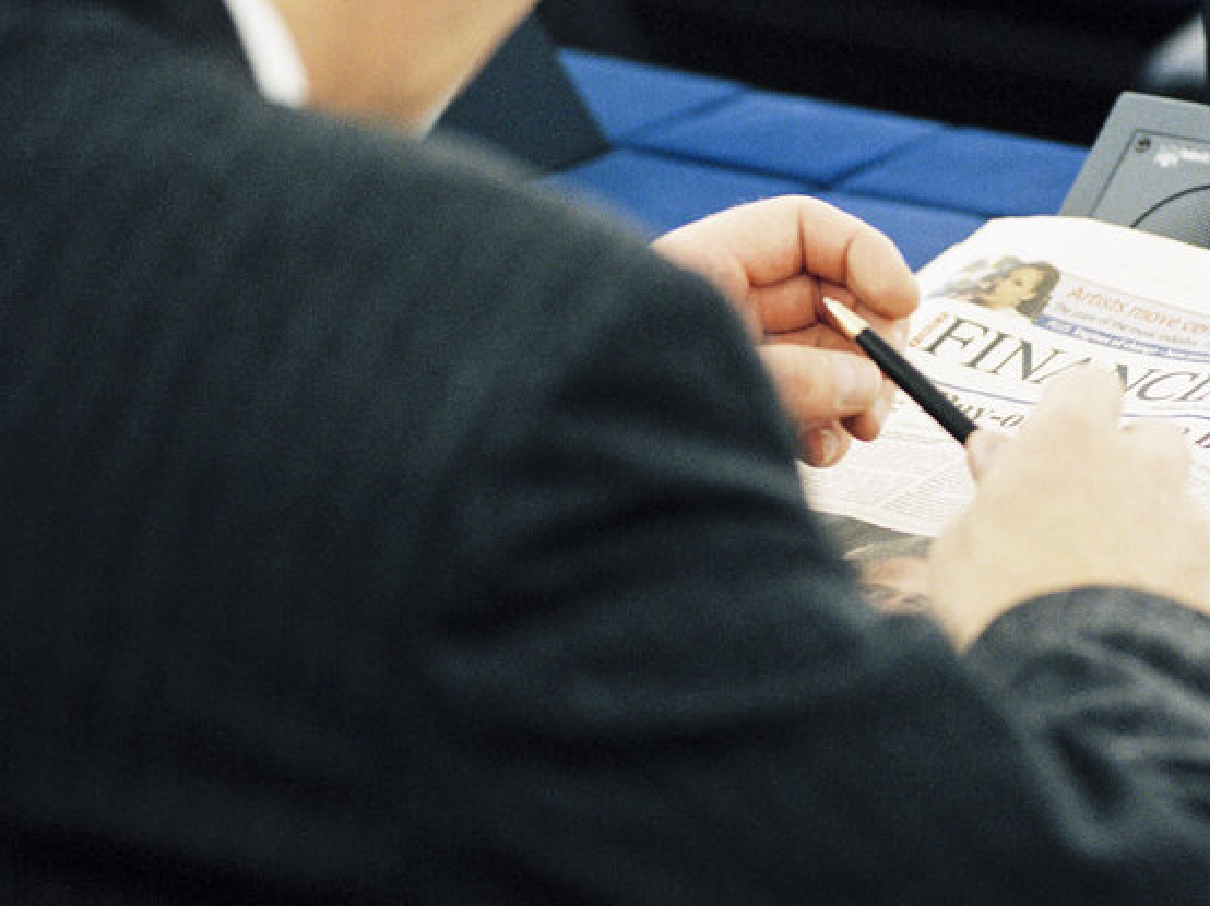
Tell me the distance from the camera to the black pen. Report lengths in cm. 134.2
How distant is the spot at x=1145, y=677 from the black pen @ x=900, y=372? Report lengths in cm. 31.9
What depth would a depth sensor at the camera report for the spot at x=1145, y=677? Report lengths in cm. 104.7
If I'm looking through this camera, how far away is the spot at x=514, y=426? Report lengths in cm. 88.3
